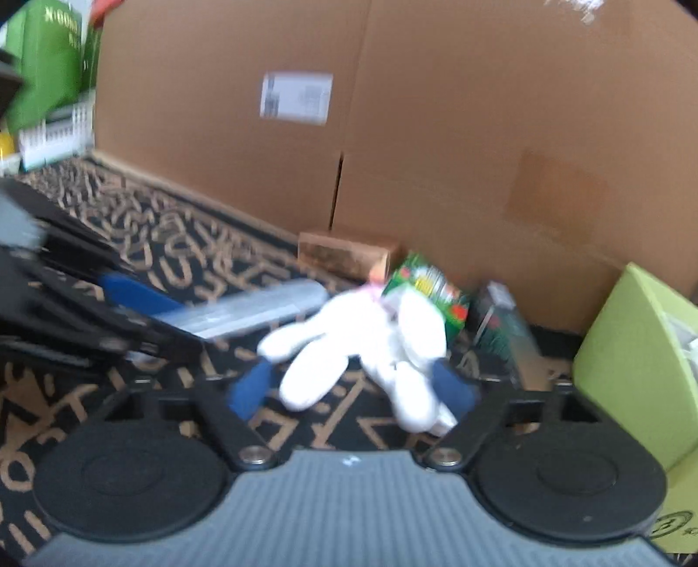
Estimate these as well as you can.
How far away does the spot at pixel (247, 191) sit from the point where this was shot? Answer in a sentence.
It's about 326 mm away.
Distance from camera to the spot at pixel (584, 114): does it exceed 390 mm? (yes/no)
No.
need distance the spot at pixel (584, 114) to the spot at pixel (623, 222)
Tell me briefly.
About 82 mm, straight-line.
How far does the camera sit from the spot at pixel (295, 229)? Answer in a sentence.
The spot at pixel (295, 229) sits about 315 mm away.
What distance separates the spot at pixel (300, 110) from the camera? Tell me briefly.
Close to 259 mm.
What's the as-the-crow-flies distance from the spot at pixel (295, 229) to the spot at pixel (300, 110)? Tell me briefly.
Roughly 116 mm in a straight line.
